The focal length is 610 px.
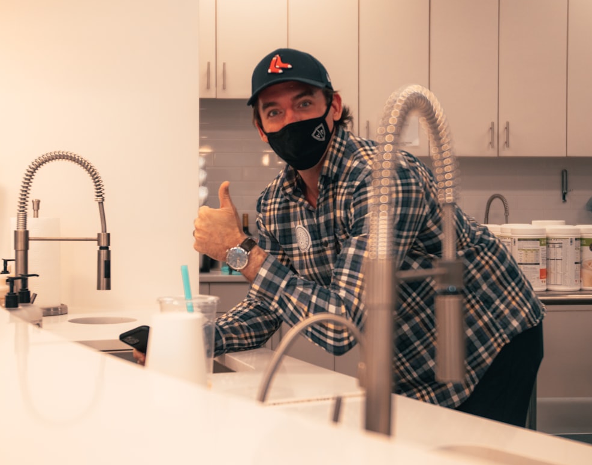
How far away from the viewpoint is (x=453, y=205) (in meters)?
0.70

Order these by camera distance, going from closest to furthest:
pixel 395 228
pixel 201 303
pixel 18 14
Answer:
pixel 201 303
pixel 395 228
pixel 18 14

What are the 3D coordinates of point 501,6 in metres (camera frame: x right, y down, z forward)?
(1.19, -1.31, 3.56)

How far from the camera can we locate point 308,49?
349 centimetres

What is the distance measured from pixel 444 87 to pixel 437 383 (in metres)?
2.50

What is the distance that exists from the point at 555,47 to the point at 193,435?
375 centimetres

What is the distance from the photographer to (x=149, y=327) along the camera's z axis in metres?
1.35

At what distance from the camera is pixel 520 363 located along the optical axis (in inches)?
59.5

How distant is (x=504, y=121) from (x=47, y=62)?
99.9 inches

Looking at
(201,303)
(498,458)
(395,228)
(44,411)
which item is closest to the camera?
(44,411)

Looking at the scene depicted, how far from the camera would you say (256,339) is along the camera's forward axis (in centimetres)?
152

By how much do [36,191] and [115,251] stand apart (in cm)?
33

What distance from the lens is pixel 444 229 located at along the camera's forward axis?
2.32 feet

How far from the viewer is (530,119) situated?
358cm

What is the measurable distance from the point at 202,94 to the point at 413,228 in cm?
243

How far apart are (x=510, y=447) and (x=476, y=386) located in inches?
26.6

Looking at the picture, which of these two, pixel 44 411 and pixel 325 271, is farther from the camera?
pixel 325 271

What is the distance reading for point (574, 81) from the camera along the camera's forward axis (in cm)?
360

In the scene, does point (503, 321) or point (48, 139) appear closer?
point (503, 321)

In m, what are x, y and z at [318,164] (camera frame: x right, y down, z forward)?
(0.06, -0.17, 1.55)

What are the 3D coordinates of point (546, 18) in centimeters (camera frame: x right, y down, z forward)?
(146, -124, 357)

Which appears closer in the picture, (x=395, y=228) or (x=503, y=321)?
(x=395, y=228)

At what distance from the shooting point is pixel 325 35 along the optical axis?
3495 mm
